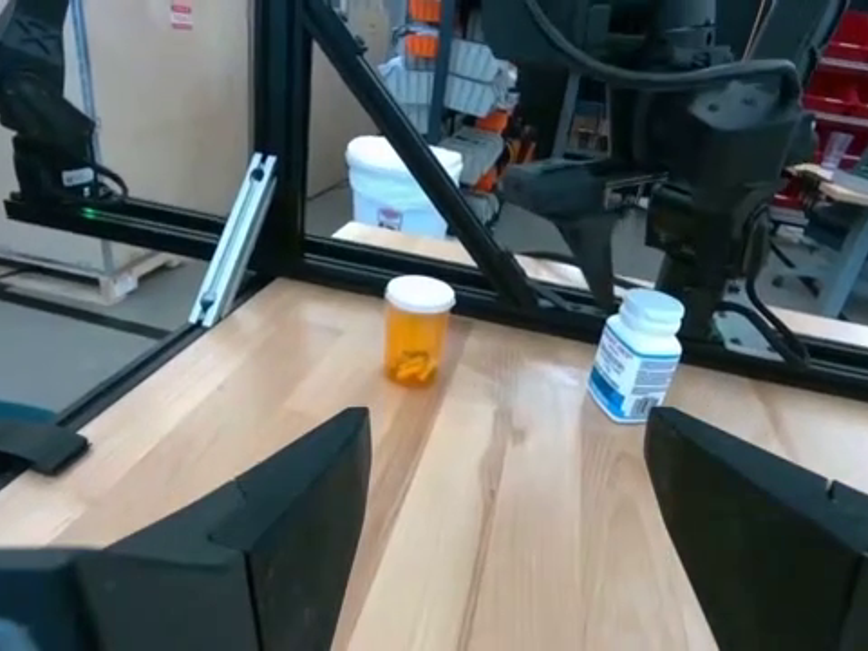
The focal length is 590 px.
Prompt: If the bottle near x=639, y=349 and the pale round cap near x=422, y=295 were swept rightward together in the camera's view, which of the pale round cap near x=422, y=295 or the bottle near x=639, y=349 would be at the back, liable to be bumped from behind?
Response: The pale round cap

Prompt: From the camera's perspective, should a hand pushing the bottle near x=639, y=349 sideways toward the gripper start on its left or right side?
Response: Right

